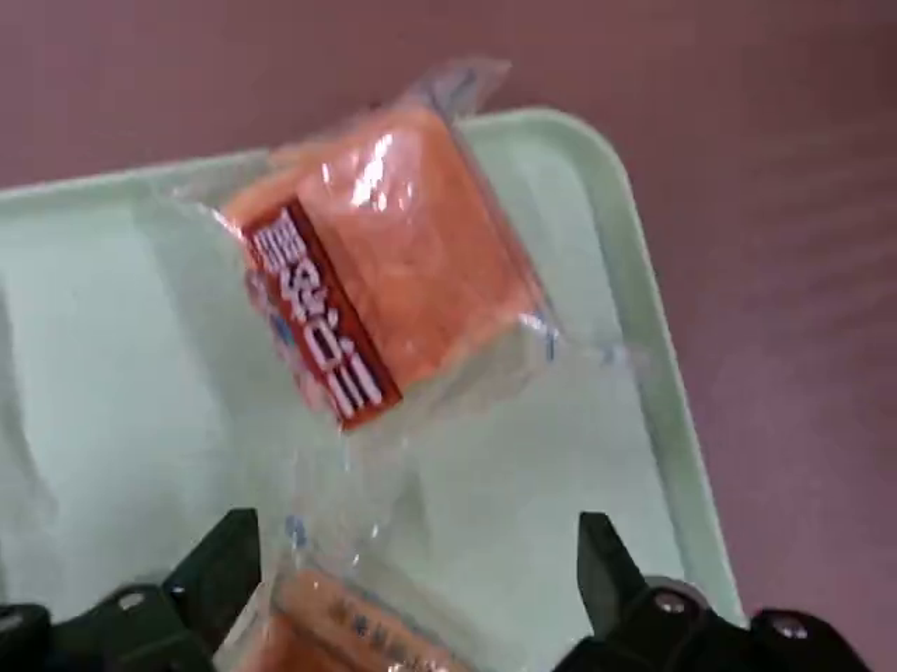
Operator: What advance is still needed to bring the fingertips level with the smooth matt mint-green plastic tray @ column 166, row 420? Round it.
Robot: ~3 cm
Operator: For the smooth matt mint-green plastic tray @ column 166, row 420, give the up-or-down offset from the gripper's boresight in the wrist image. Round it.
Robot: up by 2 cm
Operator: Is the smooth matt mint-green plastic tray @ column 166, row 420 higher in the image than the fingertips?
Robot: yes
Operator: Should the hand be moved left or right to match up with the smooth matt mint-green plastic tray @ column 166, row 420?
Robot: left
